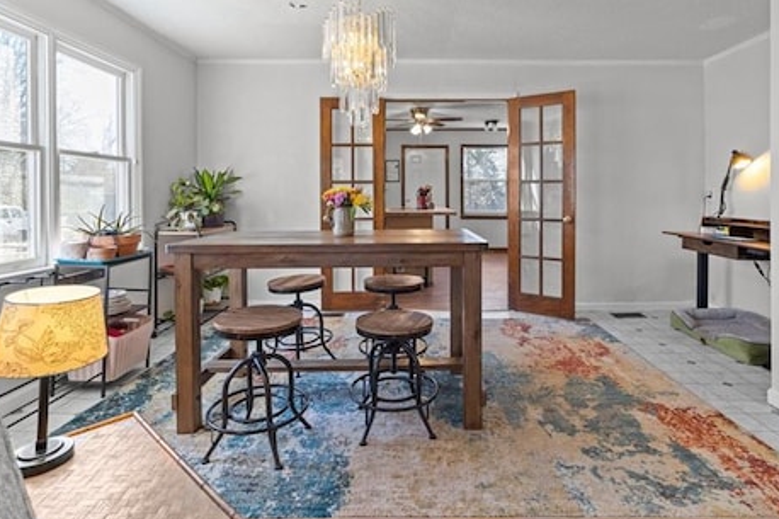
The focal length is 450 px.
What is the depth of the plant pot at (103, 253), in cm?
279.7
